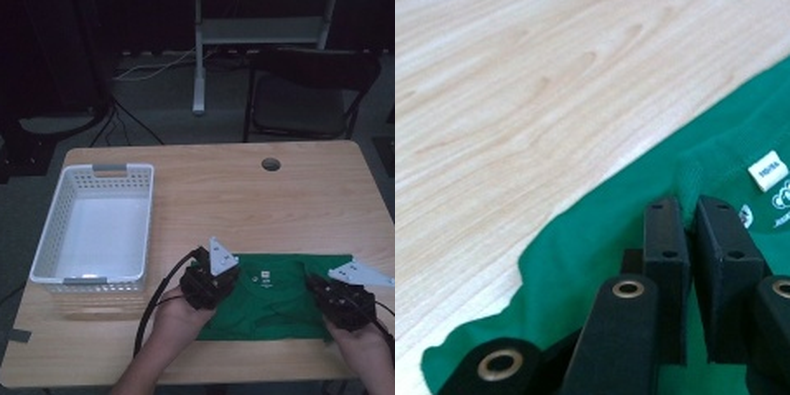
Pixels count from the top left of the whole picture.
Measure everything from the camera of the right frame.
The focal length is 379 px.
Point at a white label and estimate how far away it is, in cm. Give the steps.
Position in the image: (768, 171)
Edges: (761, 160), (777, 182)
Span in the image = √((777 - 761)² + (182 - 160)²) = 27 px
Actual span ≈ 1.1 cm
Distance from the camera = focal length · actual span / span in the image = 379 · 1.1 / 27 = 15.4 cm
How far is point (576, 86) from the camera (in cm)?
26.3
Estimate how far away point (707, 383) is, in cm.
13.2
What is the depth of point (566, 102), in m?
0.254
